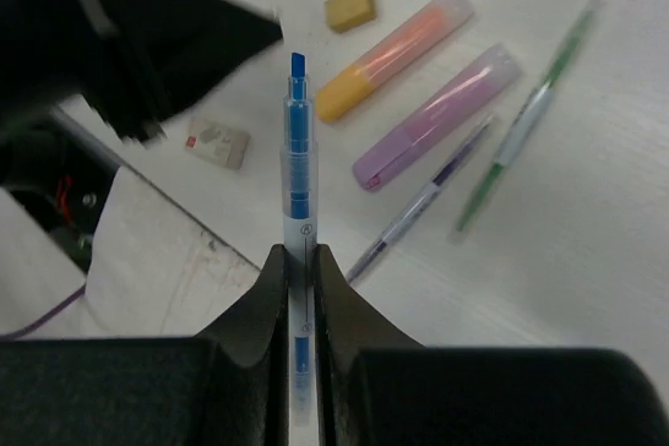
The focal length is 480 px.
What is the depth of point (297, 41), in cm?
36.5
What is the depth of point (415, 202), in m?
0.301
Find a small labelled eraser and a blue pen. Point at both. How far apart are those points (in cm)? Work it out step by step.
Small labelled eraser: at (216, 143), depth ≈ 38.0 cm
Blue pen: at (297, 147), depth ≈ 12.2 cm
Difference across the image ≈ 7.4 cm
Depth difference = 38.0 - 12.2 = 25.8 cm
Total distance = √(difference across the image² + depth difference²) = √(7.4² + 25.8²) = 26.8 cm
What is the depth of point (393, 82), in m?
0.319
